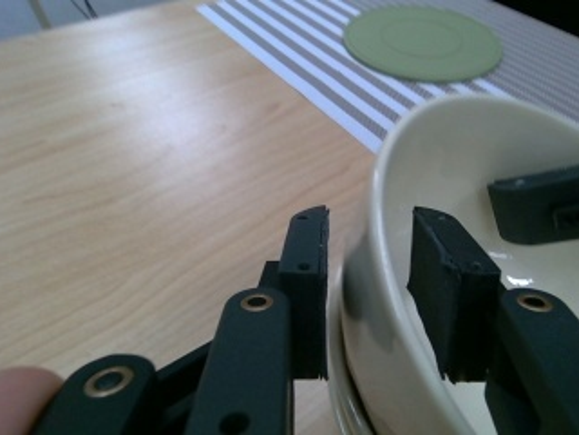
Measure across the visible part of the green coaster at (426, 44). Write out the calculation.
True size ~ 15.7 cm
Edge pixels: (342, 38), (499, 49)
Apparent size = sqrt((499 - 342)**2 + (49 - 38)**2) = 157 px
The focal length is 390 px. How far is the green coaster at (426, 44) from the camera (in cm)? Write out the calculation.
Depth = focal length * true size / apparent size = 390 * 15.7 / 157 = 39.0 cm
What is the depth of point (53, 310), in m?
0.202
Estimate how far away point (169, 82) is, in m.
0.341
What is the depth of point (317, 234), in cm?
8.9
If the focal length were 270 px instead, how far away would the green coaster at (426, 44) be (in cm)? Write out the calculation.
Depth = focal length * true size / apparent size = 270 * 15.7 / 157 = 27.0 cm
